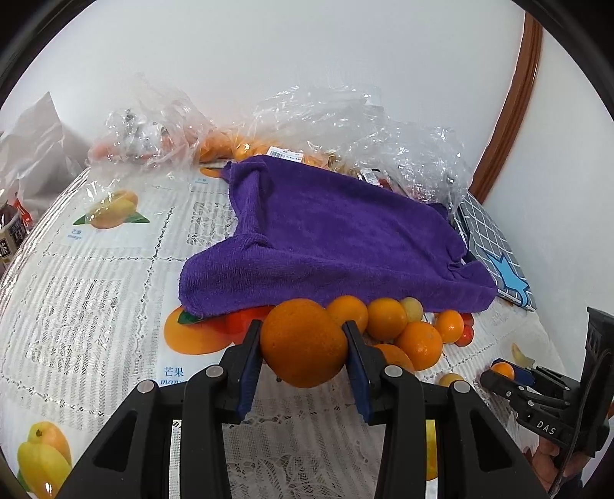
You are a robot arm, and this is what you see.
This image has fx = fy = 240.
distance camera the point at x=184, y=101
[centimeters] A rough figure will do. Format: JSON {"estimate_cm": 23}
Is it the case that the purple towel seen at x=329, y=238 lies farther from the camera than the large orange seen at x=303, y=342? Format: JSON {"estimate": true}
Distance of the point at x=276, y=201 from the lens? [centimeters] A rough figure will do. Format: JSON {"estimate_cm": 28}
